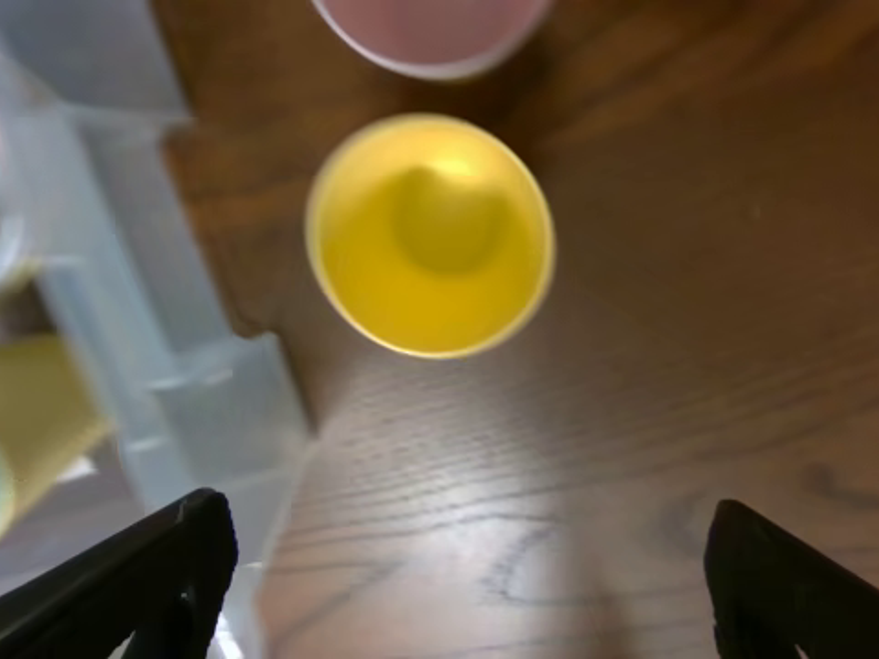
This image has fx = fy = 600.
Input: how far sideways is the yellow bowl seen at <433, 246> from the tool tip
In mm, please.
Output: 14 to the left
Input: How much more forward travel do the fingers need to be level with the yellow bowl seen at <433, 246> in mm? Leave out the unit.
Output: 182
